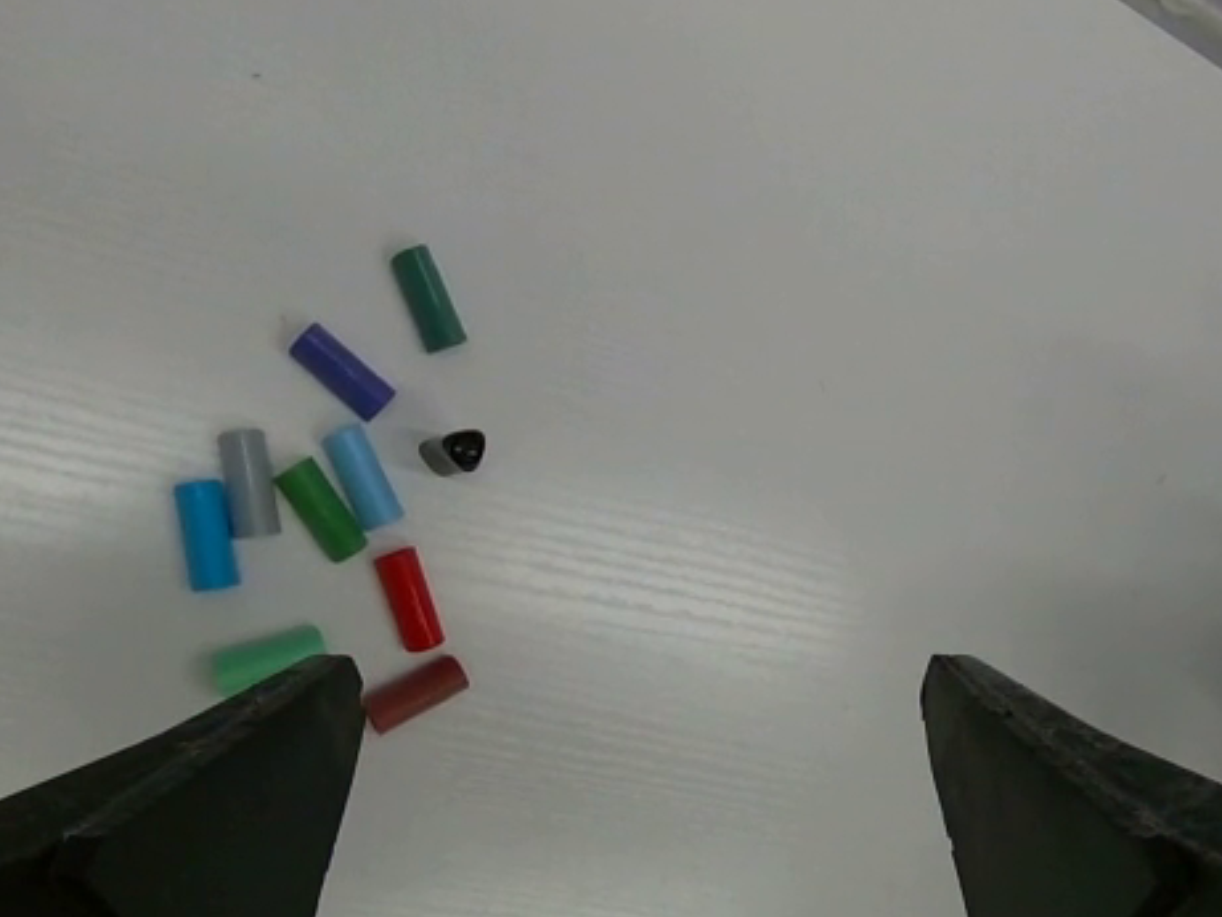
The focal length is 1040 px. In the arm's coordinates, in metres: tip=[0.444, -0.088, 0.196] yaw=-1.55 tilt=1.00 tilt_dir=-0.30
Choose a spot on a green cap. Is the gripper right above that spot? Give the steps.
Green cap: at (306, 486)
Where the gripper would land: (394, 633)
Error right in the image ~ -0.027 m
Error up in the image ~ 0.042 m
Image right, in the arm's axes = (cos(yaw), sin(yaw)) = (cos(-1.55), sin(-1.55)) = (0.021, -1.000)
Image up, in the arm's axes = (-sin(yaw), cos(yaw)) = (1.000, 0.021)
Move = error right * image right + error up * image up = -0.027 * (0.021, -1.000) + 0.042 * (1.000, 0.021) = (0.041, 0.028) m
Goal = tip + move = (0.444, -0.088) + (0.041, 0.028) = (0.485, -0.060) m
Length of the move = sqrt(0.041**2 + 0.028**2) = 0.050 m
Lined up (within 0.02 m)? 0.050 >= 0.02, so no
